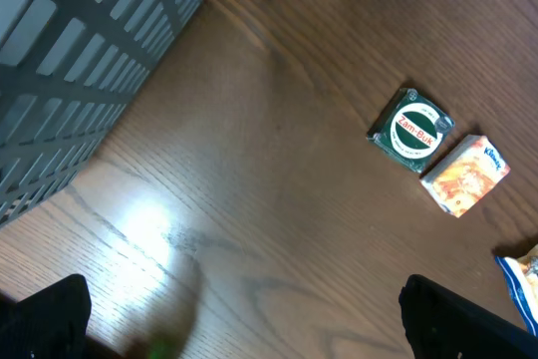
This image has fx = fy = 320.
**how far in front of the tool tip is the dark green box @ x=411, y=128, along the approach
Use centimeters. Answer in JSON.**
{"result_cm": 25}

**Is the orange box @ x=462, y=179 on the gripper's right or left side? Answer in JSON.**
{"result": "right"}

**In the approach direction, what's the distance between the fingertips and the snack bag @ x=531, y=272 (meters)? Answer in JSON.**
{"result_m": 0.20}

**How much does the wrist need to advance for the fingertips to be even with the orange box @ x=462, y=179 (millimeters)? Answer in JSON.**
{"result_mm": 228}

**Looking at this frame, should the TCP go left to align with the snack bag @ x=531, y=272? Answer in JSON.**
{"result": false}

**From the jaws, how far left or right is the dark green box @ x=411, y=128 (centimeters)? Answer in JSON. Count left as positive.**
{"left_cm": -17}

